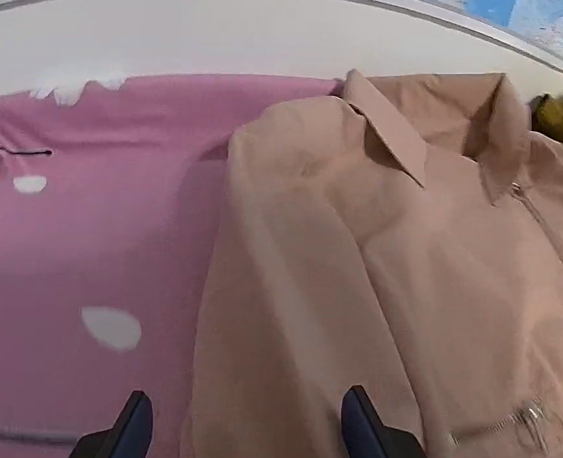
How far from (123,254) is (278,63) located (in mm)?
243

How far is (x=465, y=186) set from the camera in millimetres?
328

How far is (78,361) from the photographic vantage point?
6.80 inches

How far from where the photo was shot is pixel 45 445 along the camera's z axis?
137mm

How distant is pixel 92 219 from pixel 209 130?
163 millimetres

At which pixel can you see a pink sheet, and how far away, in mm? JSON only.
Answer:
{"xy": [36, 292], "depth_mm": 199}

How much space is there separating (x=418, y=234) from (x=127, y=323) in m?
0.192

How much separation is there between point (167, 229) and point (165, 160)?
95mm

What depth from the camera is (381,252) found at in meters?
0.241

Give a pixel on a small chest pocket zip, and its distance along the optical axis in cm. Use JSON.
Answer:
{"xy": [510, 425], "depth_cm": 17.5}

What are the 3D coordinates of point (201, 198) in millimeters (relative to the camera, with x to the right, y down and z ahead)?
(-57, -23, 285)

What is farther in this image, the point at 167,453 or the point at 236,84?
the point at 236,84

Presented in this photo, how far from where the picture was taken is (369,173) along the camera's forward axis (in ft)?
0.986

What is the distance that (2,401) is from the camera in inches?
5.80

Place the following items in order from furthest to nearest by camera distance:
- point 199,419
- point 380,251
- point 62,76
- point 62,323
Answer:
point 62,76, point 380,251, point 62,323, point 199,419

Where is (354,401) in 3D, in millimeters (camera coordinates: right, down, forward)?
(21, 46, 101)

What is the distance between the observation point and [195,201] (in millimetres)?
281

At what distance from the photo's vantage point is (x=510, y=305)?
231 mm

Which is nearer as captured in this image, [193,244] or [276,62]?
[193,244]
